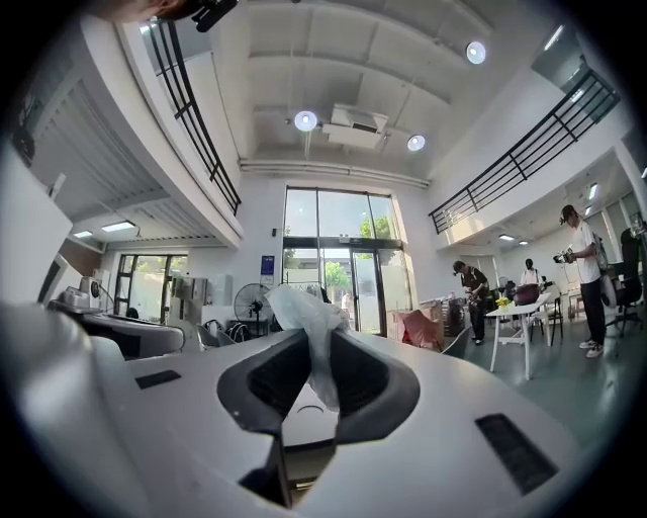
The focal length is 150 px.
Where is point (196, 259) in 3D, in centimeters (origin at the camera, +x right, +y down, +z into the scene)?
(-317.8, 8.2, 321.0)

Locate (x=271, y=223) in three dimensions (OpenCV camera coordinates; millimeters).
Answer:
(-1329, -853, 3776)

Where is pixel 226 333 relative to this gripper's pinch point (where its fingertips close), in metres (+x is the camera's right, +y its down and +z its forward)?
(-1.121, 0.852, 1.408)

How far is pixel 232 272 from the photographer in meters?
3.268

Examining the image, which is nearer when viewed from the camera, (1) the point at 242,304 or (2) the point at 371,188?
(1) the point at 242,304

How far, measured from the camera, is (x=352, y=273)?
4.039 meters

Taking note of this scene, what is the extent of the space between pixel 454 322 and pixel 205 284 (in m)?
5.675

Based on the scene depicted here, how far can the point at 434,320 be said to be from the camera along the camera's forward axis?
7.794 feet

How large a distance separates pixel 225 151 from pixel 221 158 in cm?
27.8

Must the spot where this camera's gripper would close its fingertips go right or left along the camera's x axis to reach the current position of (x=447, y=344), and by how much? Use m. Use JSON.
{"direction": "right", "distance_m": 2.497}

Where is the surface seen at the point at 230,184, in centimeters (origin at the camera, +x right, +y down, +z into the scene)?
(-215.2, -167.4, 307.7)

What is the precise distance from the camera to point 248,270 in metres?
3.344

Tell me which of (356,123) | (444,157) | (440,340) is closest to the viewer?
(440,340)

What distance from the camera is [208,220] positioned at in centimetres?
212.3

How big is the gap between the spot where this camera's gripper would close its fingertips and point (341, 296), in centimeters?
388.7

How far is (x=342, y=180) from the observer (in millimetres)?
4456

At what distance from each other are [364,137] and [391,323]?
16.646ft

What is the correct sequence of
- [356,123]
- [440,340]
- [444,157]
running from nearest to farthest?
[440,340] → [356,123] → [444,157]

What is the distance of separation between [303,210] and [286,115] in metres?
2.844

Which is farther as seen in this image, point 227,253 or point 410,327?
point 227,253

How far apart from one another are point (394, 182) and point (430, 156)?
1.686 meters

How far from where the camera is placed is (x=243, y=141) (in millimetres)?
3204

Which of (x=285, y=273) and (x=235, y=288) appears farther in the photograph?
(x=285, y=273)

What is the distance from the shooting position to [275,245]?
3.626 m

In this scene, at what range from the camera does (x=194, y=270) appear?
3133 millimetres

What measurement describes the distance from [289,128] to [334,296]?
5.000 meters

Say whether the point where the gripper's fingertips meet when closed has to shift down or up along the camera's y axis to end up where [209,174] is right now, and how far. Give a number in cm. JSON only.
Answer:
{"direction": "up", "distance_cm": 160.8}
